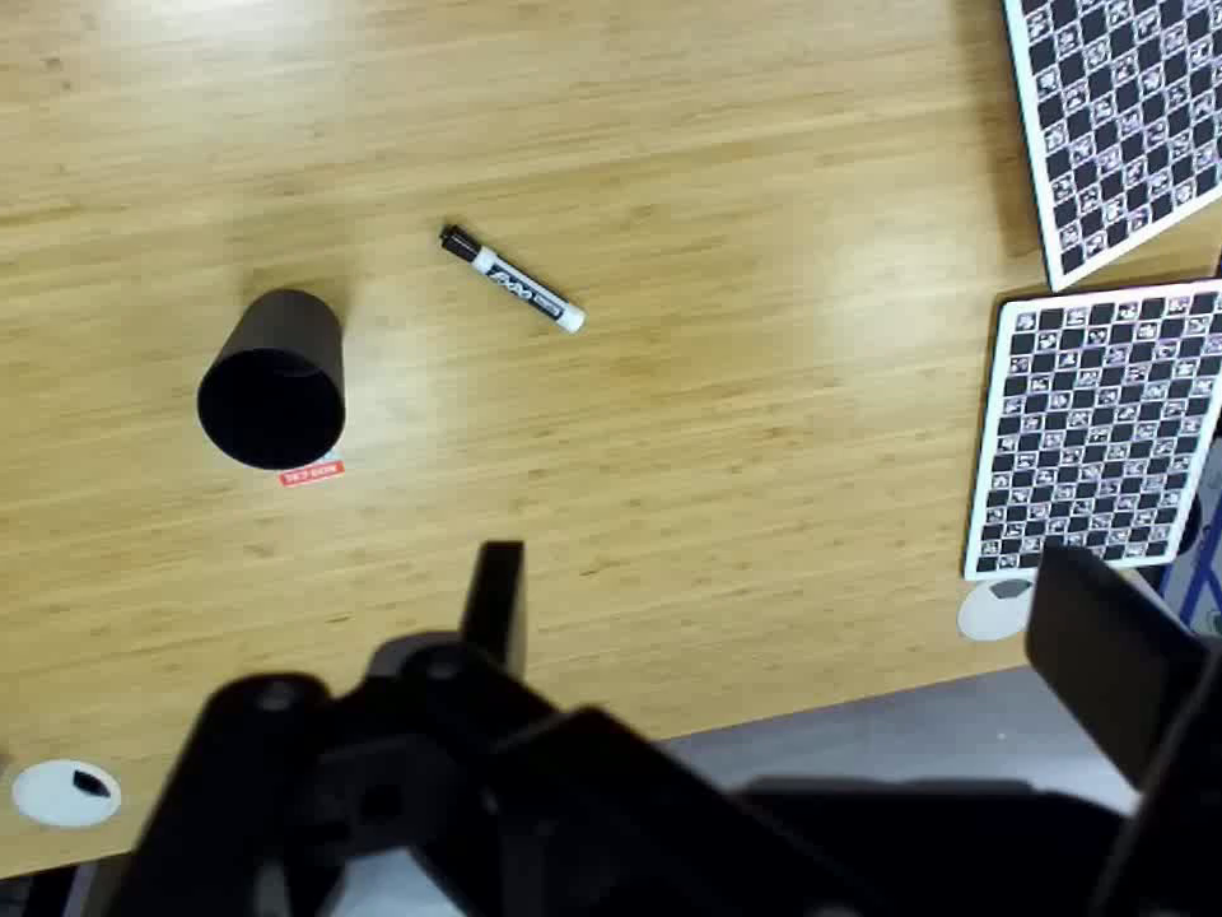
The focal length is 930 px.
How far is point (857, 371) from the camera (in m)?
0.78
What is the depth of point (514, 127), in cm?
62.7
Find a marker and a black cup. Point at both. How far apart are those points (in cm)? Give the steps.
Marker: at (460, 243), depth ≈ 64.5 cm
Black cup: at (273, 380), depth ≈ 65.7 cm
Offset across the image ≈ 16.3 cm
Depth offset = 65.7 - 64.5 = 1.2 cm
Total distance = √(offset across the image² + depth offset²) = √(16.3² + 1.2²) = 16.3 cm
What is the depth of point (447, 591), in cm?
83.8
